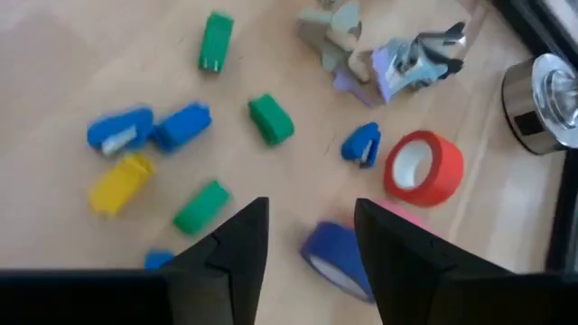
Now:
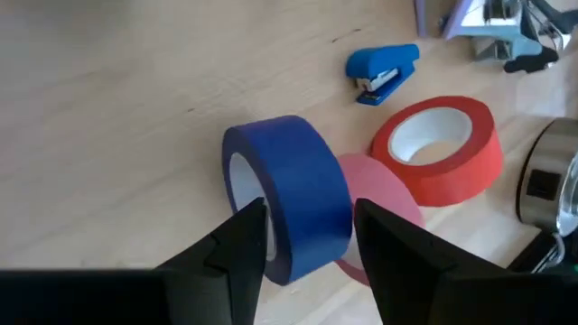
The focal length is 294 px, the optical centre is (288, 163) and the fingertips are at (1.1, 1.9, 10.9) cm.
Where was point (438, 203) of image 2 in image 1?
[441, 199]
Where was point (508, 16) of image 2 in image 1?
[414, 62]
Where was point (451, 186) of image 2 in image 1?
[442, 187]
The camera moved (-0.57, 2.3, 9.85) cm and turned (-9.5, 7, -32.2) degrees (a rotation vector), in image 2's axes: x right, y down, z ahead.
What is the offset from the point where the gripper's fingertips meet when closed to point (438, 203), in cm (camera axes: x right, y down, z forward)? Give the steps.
Same point in image 1: (441, 199)
Lens distortion: small
With the camera's turn undone = (441, 199) rotated by (9.5, -7, 32.2) degrees = (370, 213)
Parallax in x = 370 − 438 = -68 px
Pixels from centre = 370 − 288 = 82 px
Depth = (focal length × move right − pixels from centre × move ahead) / parallax = (294 × (-0.57) − 82 × 9.85) / (-68) = (-167.58 − 807.7) / (-68) = -975.28 / (-68) = 14.3 cm
Right of the camera = (x − centre x) × depth / focal length = (438 − 288) × 14.3 / 294 = 7.3 cm
Down from the camera = (y − centre y) × depth / focal length = (203 − 163) × 14.3 / 294 = 1.9 cm
From the fingertips = (right, down, depth) − fingertips = (7.3, 1.9, 14.3) − (1.1, 1.9, 10.9) = (6.2, 0.0, 3.4) cm
Would closing now pinch that exact spot? no
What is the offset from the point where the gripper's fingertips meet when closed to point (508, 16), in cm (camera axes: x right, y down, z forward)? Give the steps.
Same point in image 1: (414, 62)
Lens distortion: small
With the camera's turn undone = (414, 62) rotated by (9.5, -7, 32.2) degrees = (427, 89)
Parallax in x = 427 − 508 = -81 px
Pixels from centre = 427 − 288 = 139 px
Depth = (focal length × move right − pixels from centre × move ahead) / parallax = (294 × (-0.57) − 139 × 9.85) / (-81) = (-167.58 − 1369.15) / (-81) = -1536.73 / (-81) = 19.0 cm
Right of the camera ≈ 14.5 cm
Down from the camera ≈ -9.6 cm
From the fingertips = (right, down, depth) − fingertips = (14.5, -9.6, 19.0) − (1.1, 1.9, 10.9) = (13.4, -11.5, 8.1) cm
Would closing now pinch that exact spot? no
